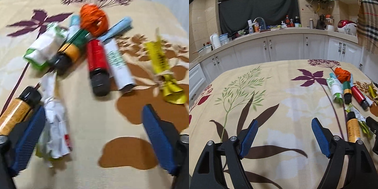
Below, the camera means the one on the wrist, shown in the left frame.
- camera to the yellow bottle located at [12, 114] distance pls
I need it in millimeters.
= 125
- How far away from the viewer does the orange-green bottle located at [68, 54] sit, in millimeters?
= 177
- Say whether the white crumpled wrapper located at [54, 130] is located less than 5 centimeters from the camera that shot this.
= No.
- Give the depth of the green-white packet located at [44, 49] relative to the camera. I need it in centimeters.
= 17.8
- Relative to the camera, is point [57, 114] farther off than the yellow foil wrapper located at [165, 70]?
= No.
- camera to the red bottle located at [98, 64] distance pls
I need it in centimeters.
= 16.6
